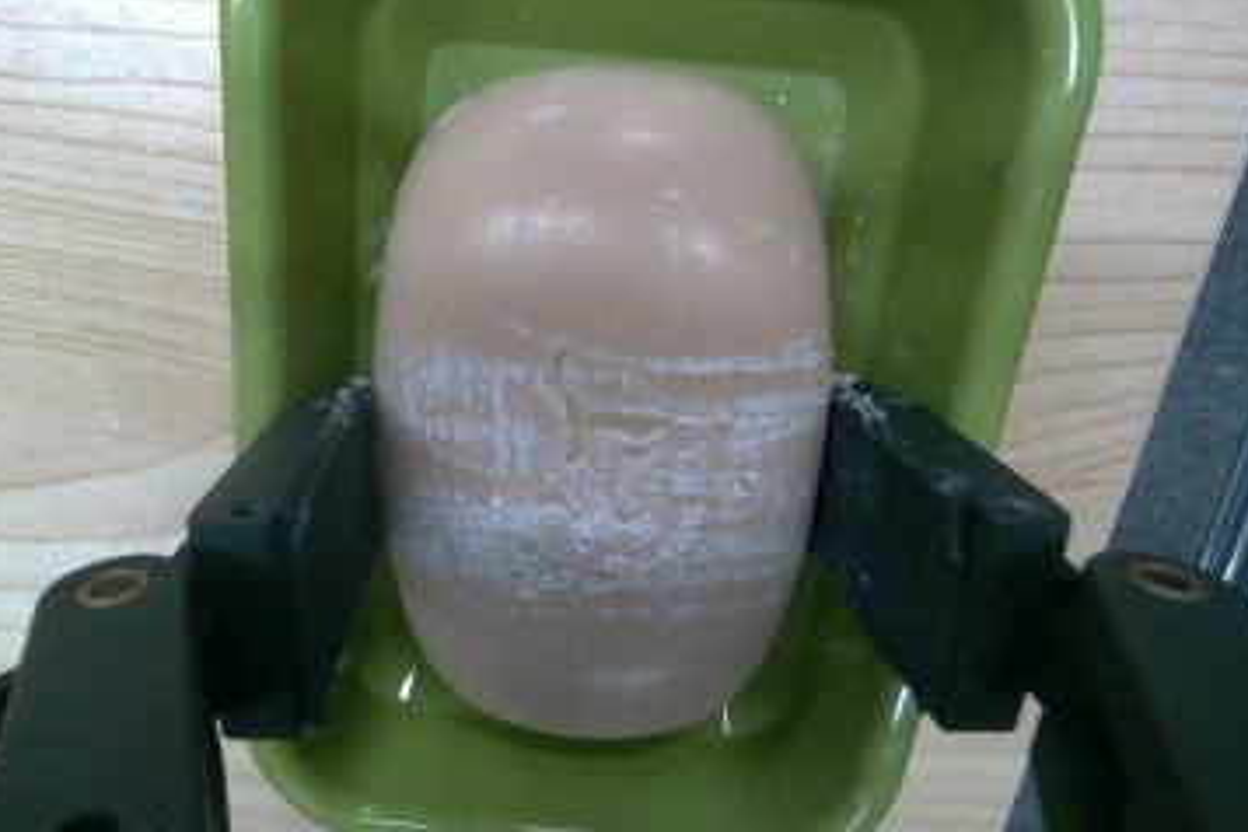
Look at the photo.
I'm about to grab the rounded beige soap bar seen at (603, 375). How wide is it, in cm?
approximately 4.8 cm
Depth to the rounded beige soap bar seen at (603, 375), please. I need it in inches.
approximately 2.9 in
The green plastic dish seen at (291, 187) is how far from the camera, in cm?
approximately 8.9 cm
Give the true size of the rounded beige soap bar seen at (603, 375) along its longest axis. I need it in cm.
approximately 7.3 cm
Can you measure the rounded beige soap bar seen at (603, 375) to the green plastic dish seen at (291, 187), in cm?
approximately 4.5 cm
